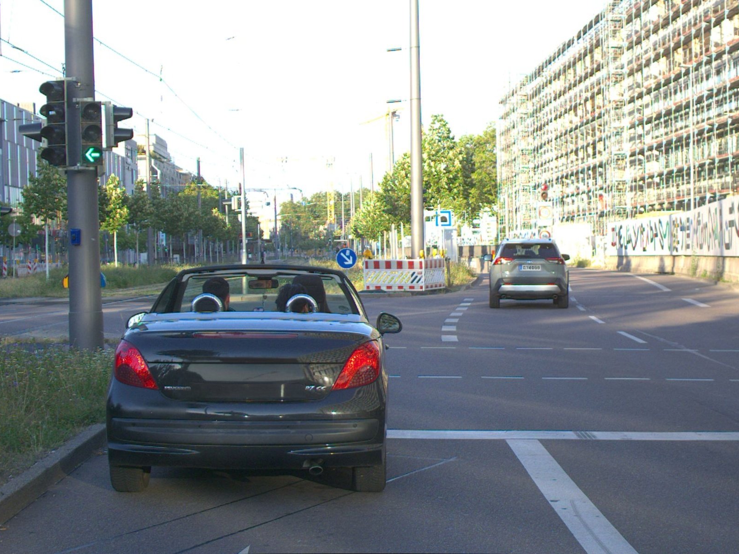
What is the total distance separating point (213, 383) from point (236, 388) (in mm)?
141

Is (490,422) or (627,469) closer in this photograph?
(627,469)

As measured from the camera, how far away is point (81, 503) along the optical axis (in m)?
9.20

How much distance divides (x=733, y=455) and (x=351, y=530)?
4151 millimetres

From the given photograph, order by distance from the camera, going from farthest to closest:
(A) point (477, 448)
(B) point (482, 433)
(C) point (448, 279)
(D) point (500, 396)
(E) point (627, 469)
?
1. (C) point (448, 279)
2. (D) point (500, 396)
3. (B) point (482, 433)
4. (A) point (477, 448)
5. (E) point (627, 469)

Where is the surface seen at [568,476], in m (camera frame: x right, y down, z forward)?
(1.31, 1.31, 10.41)

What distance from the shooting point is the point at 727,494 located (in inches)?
387

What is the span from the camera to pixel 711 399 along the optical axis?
50.9ft

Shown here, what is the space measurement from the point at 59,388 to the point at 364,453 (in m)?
5.25

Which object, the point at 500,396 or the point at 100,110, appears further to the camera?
the point at 100,110

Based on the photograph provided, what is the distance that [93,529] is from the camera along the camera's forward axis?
8.47m

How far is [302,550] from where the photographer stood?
783cm

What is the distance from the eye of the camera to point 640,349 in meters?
23.1

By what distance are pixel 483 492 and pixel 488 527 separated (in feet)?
3.91

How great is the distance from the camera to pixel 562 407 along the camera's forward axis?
14626 millimetres

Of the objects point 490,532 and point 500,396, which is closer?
point 490,532

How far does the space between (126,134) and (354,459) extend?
11737 millimetres

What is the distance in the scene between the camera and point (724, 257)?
6242cm

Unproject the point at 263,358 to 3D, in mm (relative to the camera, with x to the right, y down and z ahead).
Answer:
(-613, 470, 9117)

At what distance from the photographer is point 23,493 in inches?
349

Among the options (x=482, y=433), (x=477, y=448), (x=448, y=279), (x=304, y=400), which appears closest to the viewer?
(x=304, y=400)

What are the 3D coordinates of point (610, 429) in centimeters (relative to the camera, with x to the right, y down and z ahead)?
(199, 125, 1309)

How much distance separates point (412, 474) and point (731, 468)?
2.25m
